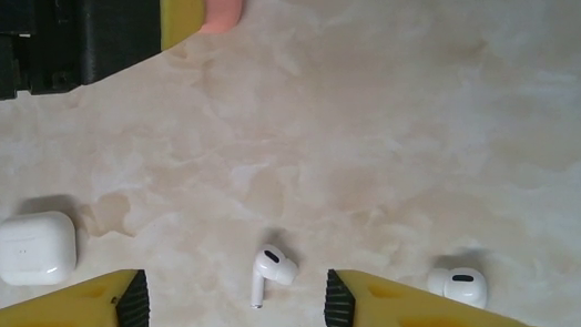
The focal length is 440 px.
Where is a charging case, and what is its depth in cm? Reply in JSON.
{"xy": [37, 252], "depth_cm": 26.4}
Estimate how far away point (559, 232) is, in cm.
17.4
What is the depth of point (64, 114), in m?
0.292
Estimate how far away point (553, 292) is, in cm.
17.3
